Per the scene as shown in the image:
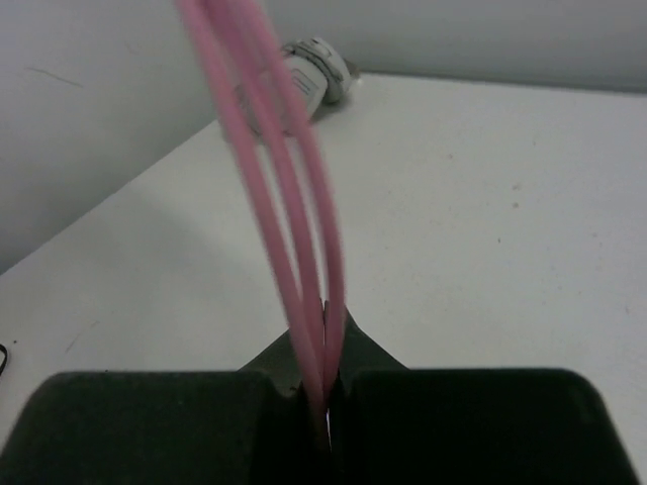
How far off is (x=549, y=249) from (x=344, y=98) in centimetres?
41.9

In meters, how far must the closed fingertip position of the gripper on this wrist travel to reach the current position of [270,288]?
0.250

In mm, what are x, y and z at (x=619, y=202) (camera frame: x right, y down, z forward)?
(249, -37, 337)

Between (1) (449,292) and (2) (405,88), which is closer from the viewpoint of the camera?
(1) (449,292)

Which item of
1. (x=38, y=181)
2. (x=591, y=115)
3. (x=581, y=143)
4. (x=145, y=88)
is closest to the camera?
(x=581, y=143)

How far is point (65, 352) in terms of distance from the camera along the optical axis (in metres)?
0.419

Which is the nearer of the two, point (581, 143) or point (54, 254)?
point (581, 143)

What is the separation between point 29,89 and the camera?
58.1cm

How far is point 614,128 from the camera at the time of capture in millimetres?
401

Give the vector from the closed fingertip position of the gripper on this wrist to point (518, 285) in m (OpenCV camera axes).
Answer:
(0.152, 0.008, 0.163)

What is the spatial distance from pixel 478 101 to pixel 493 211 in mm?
212

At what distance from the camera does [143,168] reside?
2.394ft

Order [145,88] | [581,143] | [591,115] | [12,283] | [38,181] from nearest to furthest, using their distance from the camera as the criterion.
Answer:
[581,143], [591,115], [12,283], [38,181], [145,88]

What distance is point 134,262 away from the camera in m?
0.495

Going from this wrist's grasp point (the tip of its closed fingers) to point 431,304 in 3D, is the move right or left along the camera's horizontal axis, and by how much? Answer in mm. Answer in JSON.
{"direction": "right", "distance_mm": 86}

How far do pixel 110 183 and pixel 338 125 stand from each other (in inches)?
16.47

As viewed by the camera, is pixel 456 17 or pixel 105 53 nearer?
pixel 456 17

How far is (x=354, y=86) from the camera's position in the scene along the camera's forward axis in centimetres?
65.3

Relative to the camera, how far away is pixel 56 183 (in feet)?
2.076

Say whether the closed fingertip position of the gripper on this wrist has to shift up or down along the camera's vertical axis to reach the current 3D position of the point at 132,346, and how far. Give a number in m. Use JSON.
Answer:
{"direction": "down", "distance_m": 0.078}

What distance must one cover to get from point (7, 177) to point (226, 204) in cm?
35.6

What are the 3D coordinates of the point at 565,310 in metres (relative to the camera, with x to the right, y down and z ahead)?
(0.172, 0.048, 0.286)

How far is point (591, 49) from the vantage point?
19.35 inches

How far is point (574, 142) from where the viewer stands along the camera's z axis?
404 mm

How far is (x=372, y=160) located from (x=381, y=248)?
0.494 feet

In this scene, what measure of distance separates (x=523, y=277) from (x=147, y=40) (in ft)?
2.311

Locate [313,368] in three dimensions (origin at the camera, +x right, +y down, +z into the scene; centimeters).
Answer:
(-0.3, 2.6, 8.3)
